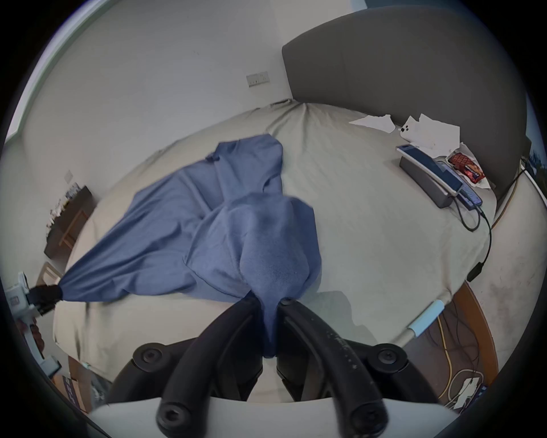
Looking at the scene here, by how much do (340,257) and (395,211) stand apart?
12.6 cm

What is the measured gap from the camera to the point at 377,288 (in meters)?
0.15

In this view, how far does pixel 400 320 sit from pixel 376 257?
0.277 ft

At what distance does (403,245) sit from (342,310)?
0.393 feet

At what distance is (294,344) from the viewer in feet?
0.21

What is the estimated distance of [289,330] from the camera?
69mm

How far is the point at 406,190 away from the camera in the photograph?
228 millimetres

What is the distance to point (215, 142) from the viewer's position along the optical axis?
2.181ft

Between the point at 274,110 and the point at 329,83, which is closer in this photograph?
the point at 329,83

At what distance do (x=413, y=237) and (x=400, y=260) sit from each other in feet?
0.15

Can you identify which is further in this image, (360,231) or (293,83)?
(293,83)

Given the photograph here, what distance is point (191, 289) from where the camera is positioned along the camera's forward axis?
0.661 feet

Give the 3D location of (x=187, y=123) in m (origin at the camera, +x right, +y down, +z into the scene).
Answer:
(-0.701, -0.774, 1.040)

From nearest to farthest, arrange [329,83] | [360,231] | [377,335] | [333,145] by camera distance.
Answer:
[377,335] < [360,231] < [333,145] < [329,83]

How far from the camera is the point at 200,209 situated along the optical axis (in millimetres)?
310

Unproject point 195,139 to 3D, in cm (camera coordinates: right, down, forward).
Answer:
(-49.7, -51.2, 87.7)

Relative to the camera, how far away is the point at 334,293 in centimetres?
16.0

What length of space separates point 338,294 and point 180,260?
0.798ft

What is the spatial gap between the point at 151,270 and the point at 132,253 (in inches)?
3.36

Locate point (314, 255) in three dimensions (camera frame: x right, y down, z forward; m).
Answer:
(0.051, 0.044, 0.193)

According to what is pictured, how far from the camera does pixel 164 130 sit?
1001 millimetres

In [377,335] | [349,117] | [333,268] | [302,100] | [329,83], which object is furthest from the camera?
[302,100]

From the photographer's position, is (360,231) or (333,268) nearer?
(333,268)
